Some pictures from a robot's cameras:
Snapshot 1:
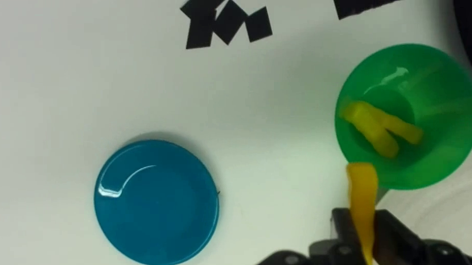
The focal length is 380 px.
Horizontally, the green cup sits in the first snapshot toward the right.
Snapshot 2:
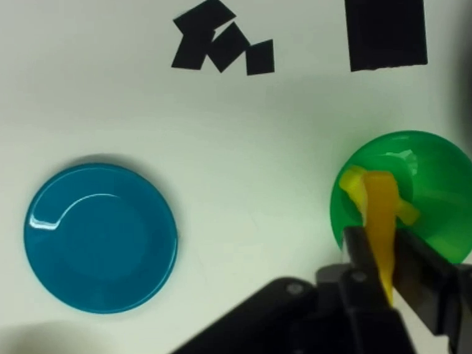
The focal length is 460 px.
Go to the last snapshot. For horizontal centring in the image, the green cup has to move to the left.
